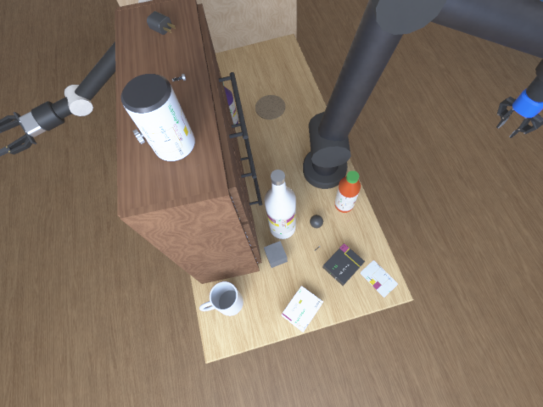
How far is the coaster @ [270, 107] to the bottle @ [347, 192] in centimetres? A rough figure will do. 46
At what distance from the camera does the coaster @ [270, 107] appear in centimetres? A rough figure will do. 117
What is the depth value of the bottle @ [347, 192] in centimetres? A rough figure will do. 88
What distance separates the box @ [343, 264] from the camera in centimetres? A rough figure will do. 90
What's the z-distance of the surface at [283, 182] from the camera in centimetres? A rough figure will do. 72
Range to the surface at [380, 386] in centimetres? A rough figure will do. 149
